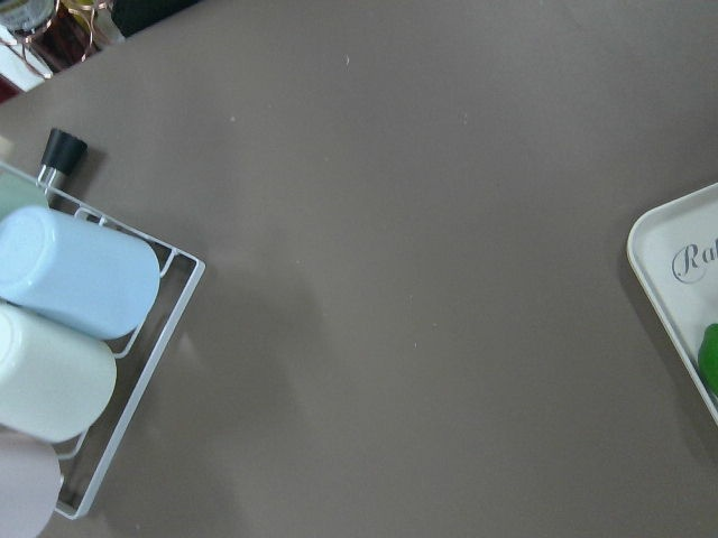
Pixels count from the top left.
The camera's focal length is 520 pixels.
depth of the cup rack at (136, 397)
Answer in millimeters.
The z-distance from the camera to the cup rack at (136, 397) is 463 millimeters.
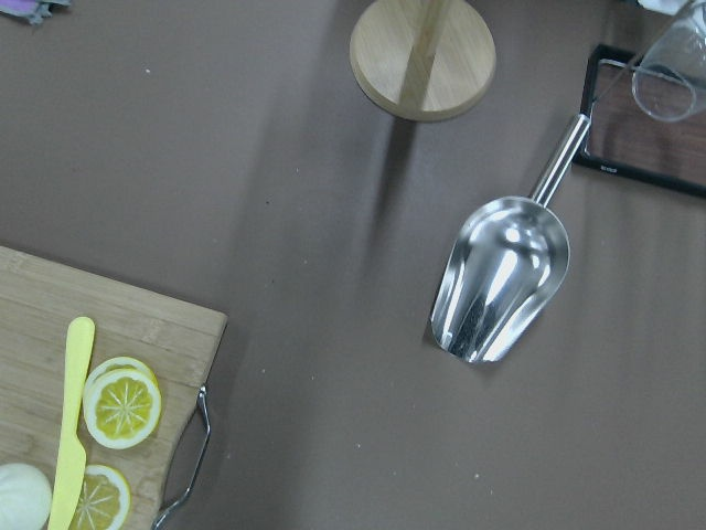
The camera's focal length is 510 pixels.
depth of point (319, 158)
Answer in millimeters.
The z-distance from the camera to point (319, 158) is 494 millimeters.
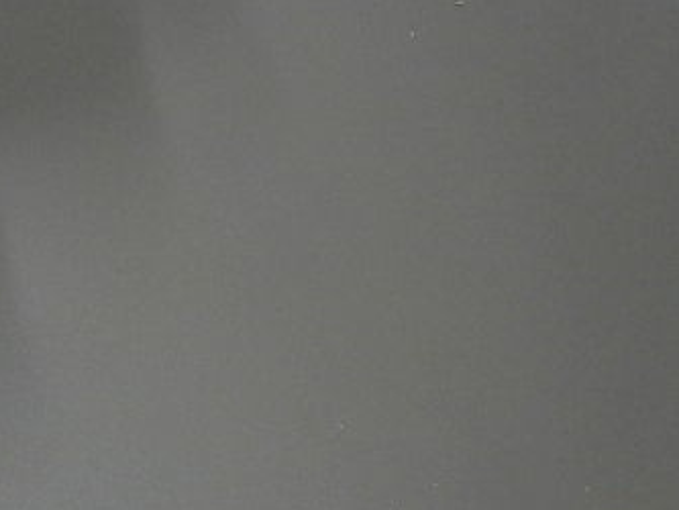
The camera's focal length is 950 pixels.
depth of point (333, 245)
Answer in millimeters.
The z-distance from the camera to point (333, 245) is 381 millimeters.
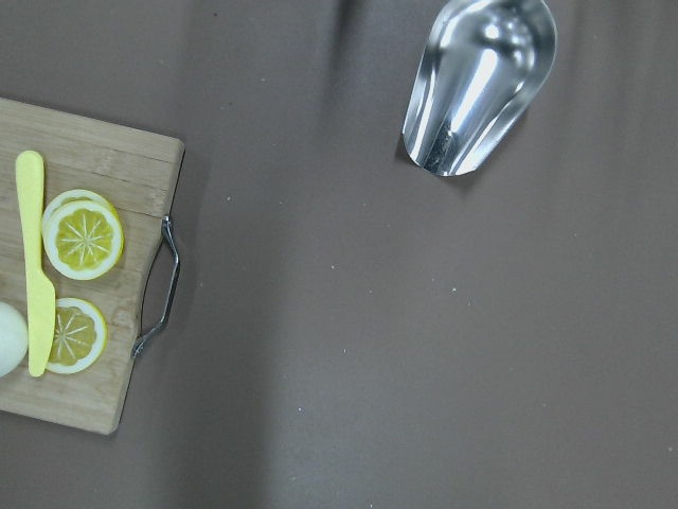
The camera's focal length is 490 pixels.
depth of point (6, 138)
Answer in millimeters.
The z-distance from the camera to point (6, 138) is 387 millimeters.
